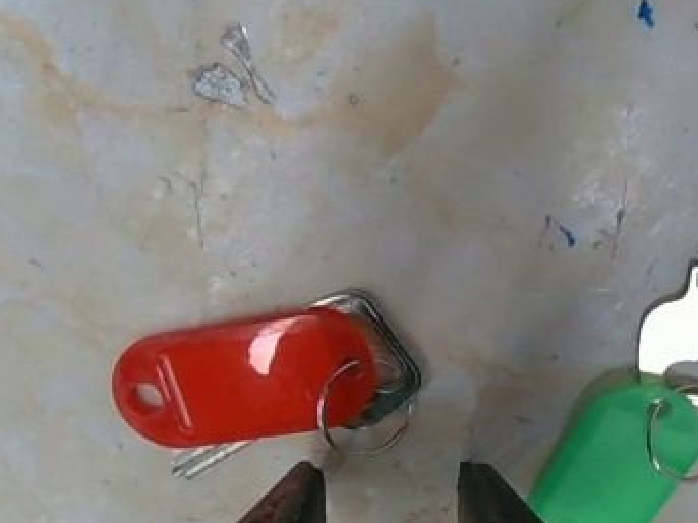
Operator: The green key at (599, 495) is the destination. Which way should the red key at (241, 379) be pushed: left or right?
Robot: Right.
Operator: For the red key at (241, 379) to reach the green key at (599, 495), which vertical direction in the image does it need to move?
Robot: Down.
